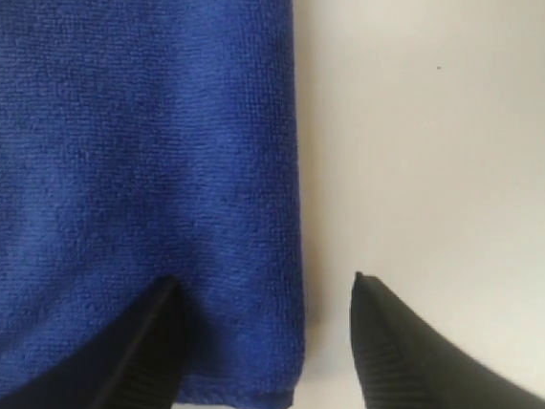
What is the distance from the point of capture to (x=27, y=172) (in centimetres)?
11.6

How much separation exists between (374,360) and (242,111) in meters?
0.065

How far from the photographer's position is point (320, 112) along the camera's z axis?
0.133 m

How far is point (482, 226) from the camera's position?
0.138m

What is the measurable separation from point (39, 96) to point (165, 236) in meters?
0.047

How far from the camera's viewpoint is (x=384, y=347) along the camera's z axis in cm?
9.4

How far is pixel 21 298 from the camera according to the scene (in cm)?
11.5

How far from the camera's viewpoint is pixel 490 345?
0.137m

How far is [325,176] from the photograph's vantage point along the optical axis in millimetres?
134

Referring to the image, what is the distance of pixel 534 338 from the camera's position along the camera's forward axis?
13.7cm

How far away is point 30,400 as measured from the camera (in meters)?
0.067

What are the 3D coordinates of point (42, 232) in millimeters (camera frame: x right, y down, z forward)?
(-57, 7, 116)

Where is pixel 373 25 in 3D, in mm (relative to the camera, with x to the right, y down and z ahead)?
(29, -51, 134)

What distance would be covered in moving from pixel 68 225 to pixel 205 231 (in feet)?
0.110

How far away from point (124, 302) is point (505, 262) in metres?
0.105

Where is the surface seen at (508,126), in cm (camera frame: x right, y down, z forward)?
(6.8, -2.3, 13.9)

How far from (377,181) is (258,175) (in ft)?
0.124

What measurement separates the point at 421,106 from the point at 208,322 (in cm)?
8.4
